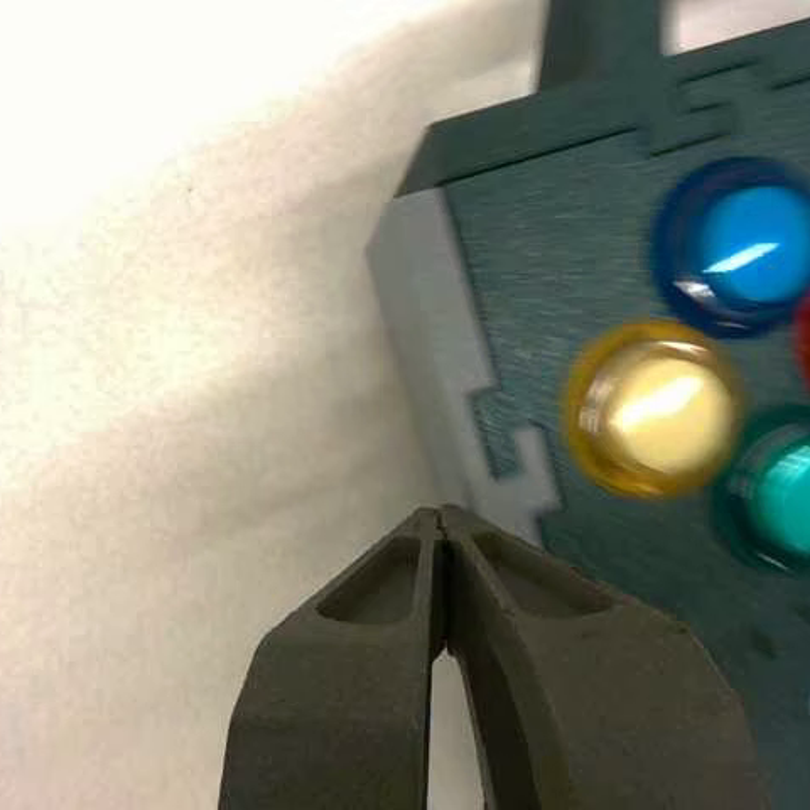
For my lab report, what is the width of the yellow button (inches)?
Probably around 1.4 inches.
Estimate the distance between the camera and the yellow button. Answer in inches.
Looks like 5.3 inches.
